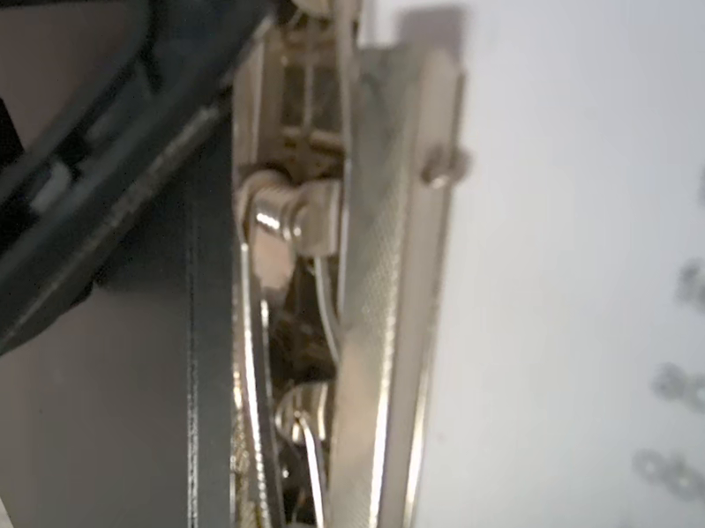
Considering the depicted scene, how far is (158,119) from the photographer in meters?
0.067

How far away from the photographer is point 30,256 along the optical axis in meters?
0.069

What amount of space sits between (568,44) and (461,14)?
0.011 meters

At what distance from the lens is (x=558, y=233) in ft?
0.175

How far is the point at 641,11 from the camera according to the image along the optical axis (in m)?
0.048

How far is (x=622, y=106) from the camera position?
1.95 inches

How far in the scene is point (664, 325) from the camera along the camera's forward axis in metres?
0.049

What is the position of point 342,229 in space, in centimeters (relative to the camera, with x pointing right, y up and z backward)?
(-0.2, 0.3, -6.4)

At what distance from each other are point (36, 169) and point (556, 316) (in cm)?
5.9

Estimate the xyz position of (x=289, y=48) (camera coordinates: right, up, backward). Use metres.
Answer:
(-0.008, 0.022, -0.069)

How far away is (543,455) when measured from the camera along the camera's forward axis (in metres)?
0.057

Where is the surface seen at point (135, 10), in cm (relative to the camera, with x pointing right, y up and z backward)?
(-2.4, 2.6, -6.4)

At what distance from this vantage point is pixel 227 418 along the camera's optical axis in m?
0.100

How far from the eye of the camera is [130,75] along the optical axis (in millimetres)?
67
